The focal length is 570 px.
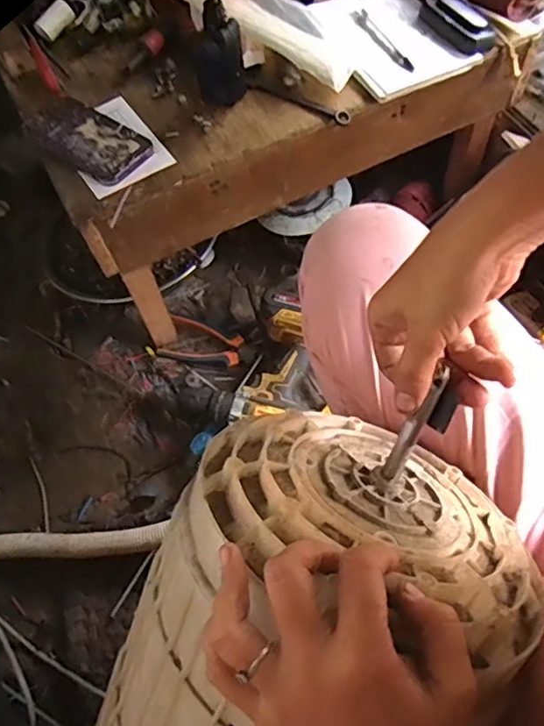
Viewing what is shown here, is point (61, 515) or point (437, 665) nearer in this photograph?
point (437, 665)

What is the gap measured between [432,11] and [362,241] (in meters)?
0.48

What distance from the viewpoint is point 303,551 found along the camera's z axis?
267 mm

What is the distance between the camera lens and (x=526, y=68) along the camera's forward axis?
0.77 metres

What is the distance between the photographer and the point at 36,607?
2.464 feet

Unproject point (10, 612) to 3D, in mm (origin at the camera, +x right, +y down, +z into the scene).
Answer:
(-341, 325, 741)

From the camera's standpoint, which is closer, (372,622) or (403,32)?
(372,622)

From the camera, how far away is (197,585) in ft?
1.04

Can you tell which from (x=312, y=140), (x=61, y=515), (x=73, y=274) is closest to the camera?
(x=312, y=140)

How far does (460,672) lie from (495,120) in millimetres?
841

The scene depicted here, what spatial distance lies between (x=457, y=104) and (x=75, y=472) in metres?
0.75

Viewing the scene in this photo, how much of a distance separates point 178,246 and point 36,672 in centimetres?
55.9

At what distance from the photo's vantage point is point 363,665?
9.44 inches

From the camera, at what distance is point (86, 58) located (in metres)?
0.78

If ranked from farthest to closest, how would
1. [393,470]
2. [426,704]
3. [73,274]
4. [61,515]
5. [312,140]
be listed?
[73,274], [61,515], [312,140], [393,470], [426,704]

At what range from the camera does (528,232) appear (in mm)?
286

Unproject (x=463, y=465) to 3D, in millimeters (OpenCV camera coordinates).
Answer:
(151, 80, 447)

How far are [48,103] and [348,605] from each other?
0.72 m

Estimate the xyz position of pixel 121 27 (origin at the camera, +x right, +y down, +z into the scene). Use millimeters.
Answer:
(-211, -469, 798)

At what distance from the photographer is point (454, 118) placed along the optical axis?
809mm

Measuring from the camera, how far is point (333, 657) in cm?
24.3

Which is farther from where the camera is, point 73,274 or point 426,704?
point 73,274

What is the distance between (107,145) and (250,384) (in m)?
0.36
